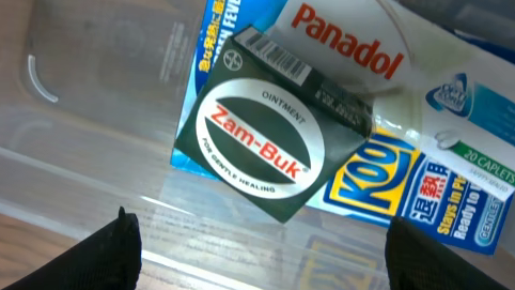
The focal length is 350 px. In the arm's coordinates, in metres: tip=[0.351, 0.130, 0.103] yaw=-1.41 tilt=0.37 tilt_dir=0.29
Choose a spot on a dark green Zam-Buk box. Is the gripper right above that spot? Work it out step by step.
Dark green Zam-Buk box: at (277, 127)
Where the gripper would land: (268, 196)
Offset right in the picture ≈ 0.004 m
Offset up in the picture ≈ 0.029 m
Picture right, in the arm's axes = (cos(yaw), sin(yaw)) = (cos(-1.41), sin(-1.41)) = (0.160, -0.987)
Picture up, in the arm's axes = (-sin(yaw), cos(yaw)) = (0.987, 0.160)
Move = offset right · picture right + offset up · picture up = 0.004 · (0.160, -0.987) + 0.029 · (0.987, 0.160) = (0.029, 0.001) m
Goal = tip + move = (0.351, 0.130) + (0.029, 0.001) = (0.380, 0.131) m
Distance to move = √(0.029² + 0.001²) = 0.029 m
Lined up (within 0.02 m)? 0.029 ≥ 0.02, so no
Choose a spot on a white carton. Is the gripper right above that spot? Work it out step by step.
White carton: at (471, 107)
Where the gripper would land: (268, 196)
Offset right in the picture ≈ 0.084 m
Offset up in the picture ≈ 0.036 m
Picture right, in the arm's axes = (cos(yaw), sin(yaw)) = (cos(-1.41), sin(-1.41)) = (0.160, -0.987)
Picture up, in the arm's axes = (-sin(yaw), cos(yaw)) = (0.987, 0.160)
Move = offset right · picture right + offset up · picture up = 0.084 · (0.160, -0.987) + 0.036 · (0.987, 0.160) = (0.049, -0.077) m
Goal = tip + move = (0.351, 0.130) + (0.049, -0.077) = (0.400, 0.053) m
Distance to move = √(0.049² + (-0.077)²) = 0.091 m
Lined up (within 0.02 m)? 0.091 ≥ 0.02, so no
